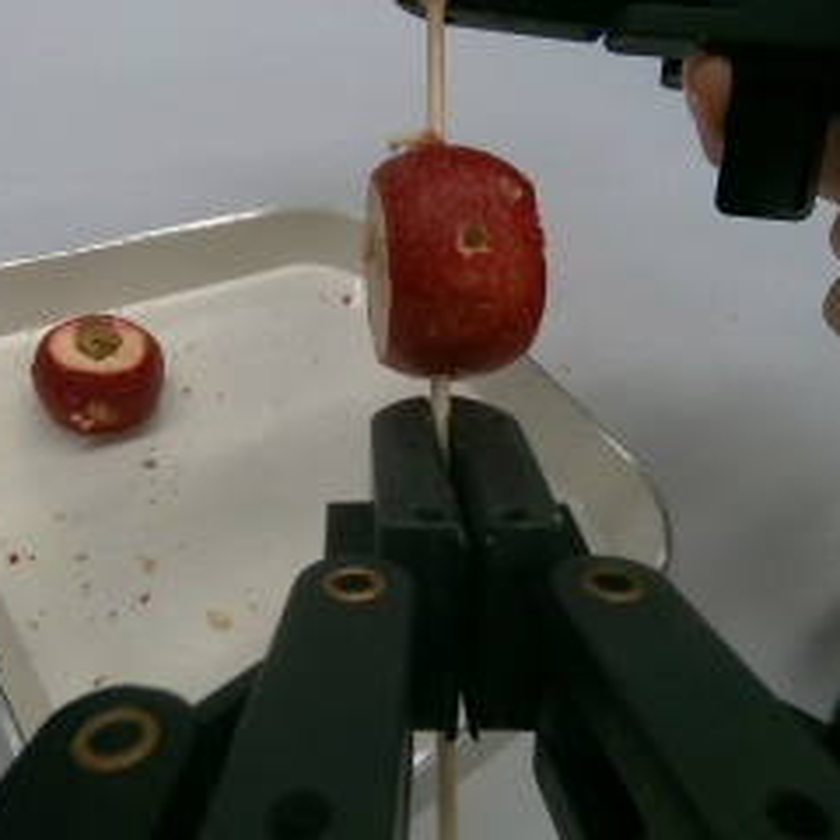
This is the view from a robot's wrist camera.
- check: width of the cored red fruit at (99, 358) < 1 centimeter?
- no
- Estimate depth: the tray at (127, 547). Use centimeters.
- 16.2 centimeters
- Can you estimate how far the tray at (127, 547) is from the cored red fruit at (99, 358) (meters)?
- 0.044 meters
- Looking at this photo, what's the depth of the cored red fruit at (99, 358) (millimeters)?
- 173 millimeters
